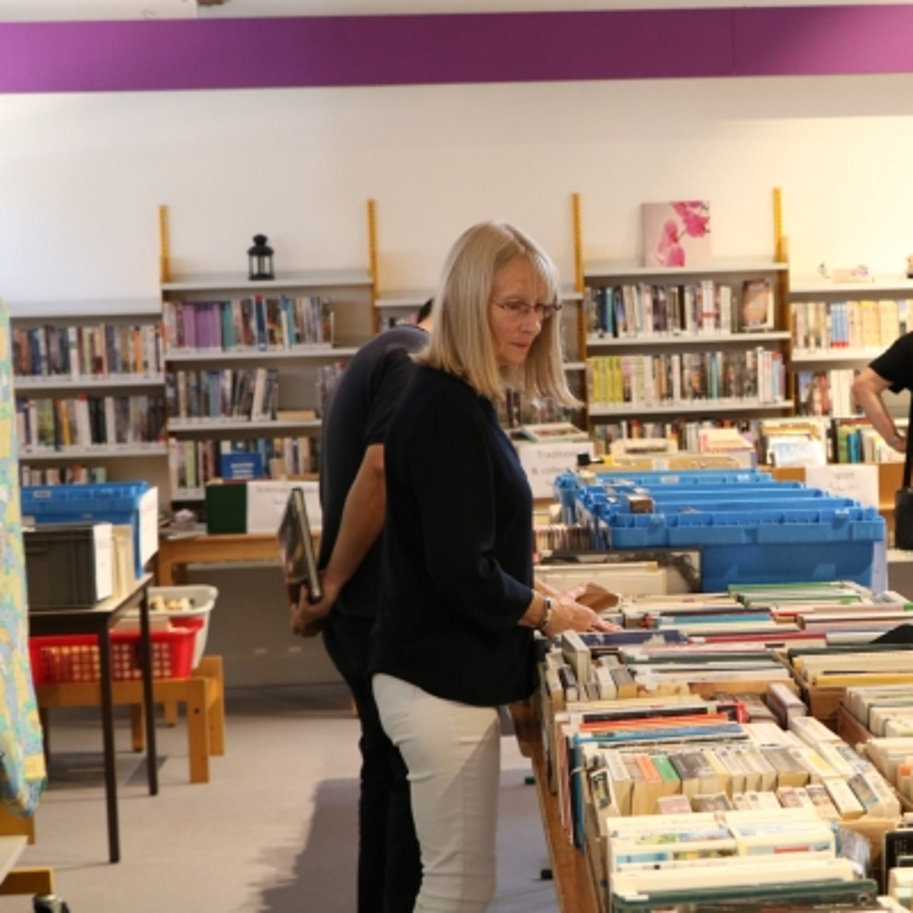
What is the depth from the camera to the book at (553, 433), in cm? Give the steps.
Opposite edges: (518, 433), (587, 432)
Real size parallel to the image plane ≈ 28.7 cm
Size in the image = √((587 − 518)² + (433 − 432)²) = 69 px
Focal length ≈ 1680 px
Distance = focal length × real size / size in the image = 1680 × 28.7 / 69 = 698.8 cm
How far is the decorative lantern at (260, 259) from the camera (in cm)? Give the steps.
Opposite edges: (259, 233), (261, 280)
Real size parallel to the image plane ≈ 22.6 cm
Size in the image = √((261 − 259)² + (280 − 233)²) = 47 px
Distance = focal length × real size / size in the image = 1680 × 22.6 / 47 = 807.8 cm
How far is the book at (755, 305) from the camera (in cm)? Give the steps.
Opposite edges: (757, 279), (757, 331)
Real size parallel to the image plane ≈ 25.6 cm
Size in the image = 331 − 279 = 52 px
Distance = focal length × real size / size in the image = 1680 × 25.6 / 52 = 827.1 cm
